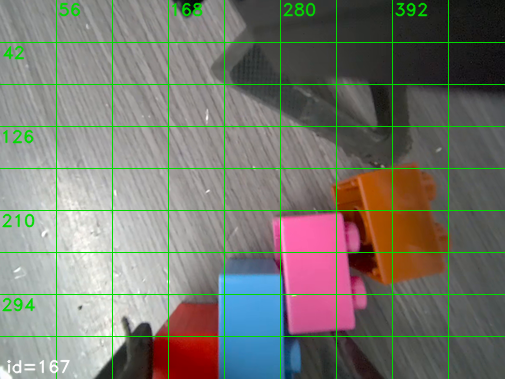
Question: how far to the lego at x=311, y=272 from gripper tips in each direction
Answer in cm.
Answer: 1.7 centimetres to the right, 2.6 centimetres up, 0.0 centimetres forward

